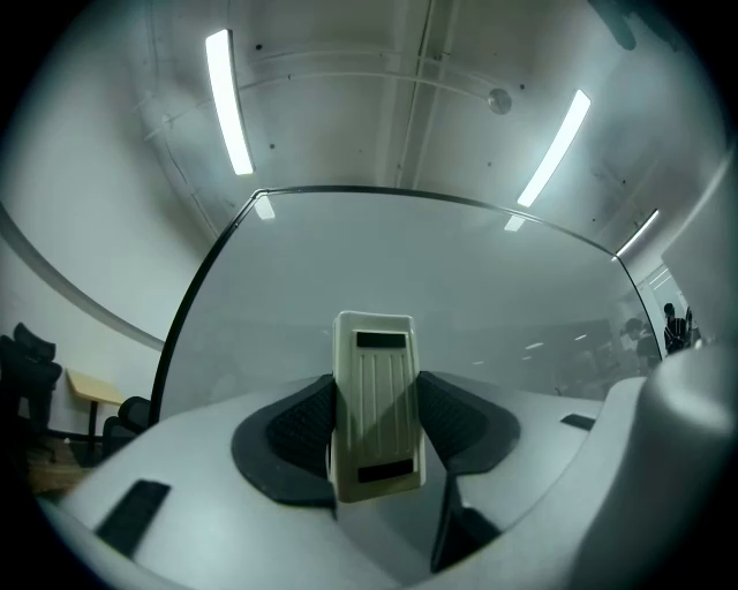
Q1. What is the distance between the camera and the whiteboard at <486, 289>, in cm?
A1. about 19.8cm

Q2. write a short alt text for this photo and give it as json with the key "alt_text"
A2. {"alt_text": "fisheye view of a gripper holding a pale ridged block in front of a large black-framed board"}

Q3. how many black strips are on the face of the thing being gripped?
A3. two strips

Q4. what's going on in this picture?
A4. a gripper is holding up a pale, ridged object in a room with a big framed board and long ceiling lights.

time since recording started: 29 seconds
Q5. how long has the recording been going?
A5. it's been going for 29 seconds.

